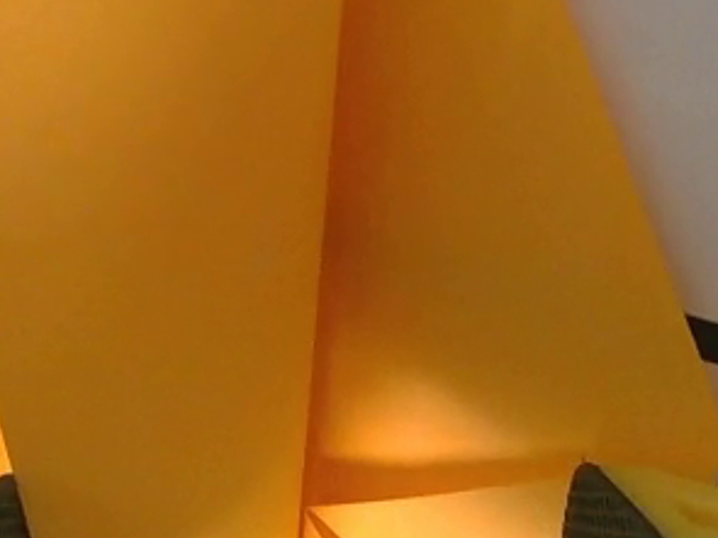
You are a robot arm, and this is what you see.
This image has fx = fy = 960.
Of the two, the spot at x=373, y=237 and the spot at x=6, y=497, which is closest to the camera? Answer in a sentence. Looking at the spot at x=373, y=237 and the spot at x=6, y=497, the camera sits closer to the spot at x=6, y=497.
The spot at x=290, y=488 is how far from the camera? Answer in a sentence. The camera sees the spot at x=290, y=488 at a depth of 12 cm.
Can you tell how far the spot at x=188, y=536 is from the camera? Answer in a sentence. The estimated depth of the spot at x=188, y=536 from the camera is 11 cm.
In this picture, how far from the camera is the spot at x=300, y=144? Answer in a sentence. The distance from the camera to the spot at x=300, y=144 is 10 cm.
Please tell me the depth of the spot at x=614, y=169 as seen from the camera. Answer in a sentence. Relative to the camera, the spot at x=614, y=169 sits at a depth of 10 cm.
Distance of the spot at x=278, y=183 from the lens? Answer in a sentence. Along the camera's viewing axis, the spot at x=278, y=183 is 10 cm out.
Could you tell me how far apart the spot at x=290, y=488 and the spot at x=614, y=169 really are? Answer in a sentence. The distance of the spot at x=290, y=488 from the spot at x=614, y=169 is about 5 cm.
